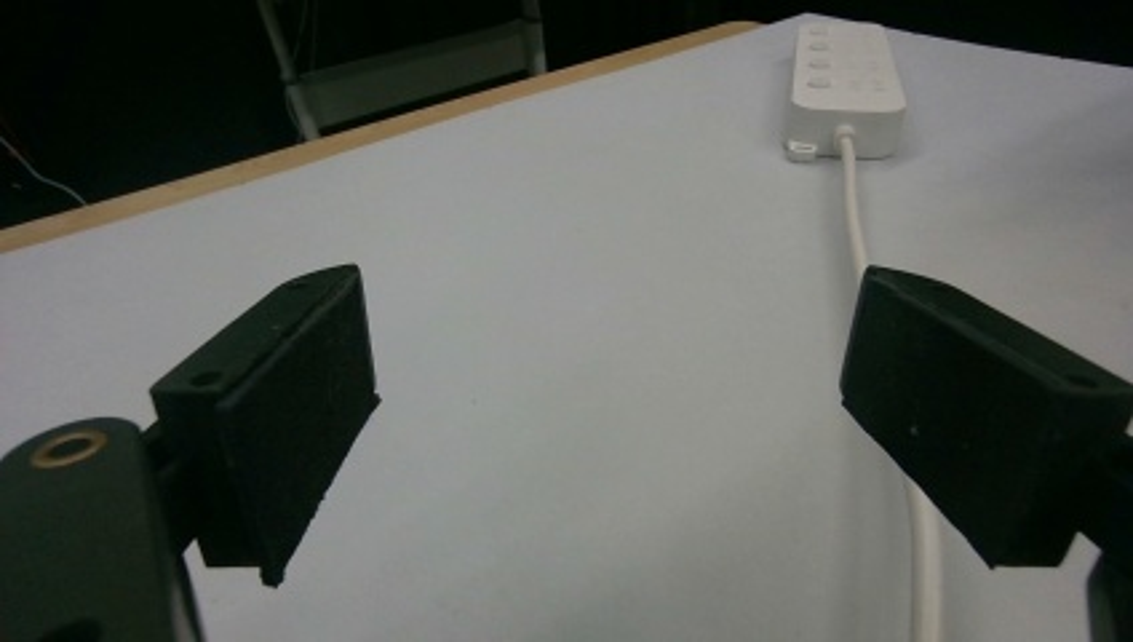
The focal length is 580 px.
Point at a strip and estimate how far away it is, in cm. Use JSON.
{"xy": [845, 73], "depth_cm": 40.5}
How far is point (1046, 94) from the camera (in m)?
0.431
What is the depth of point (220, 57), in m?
1.554
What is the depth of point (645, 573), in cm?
17.7
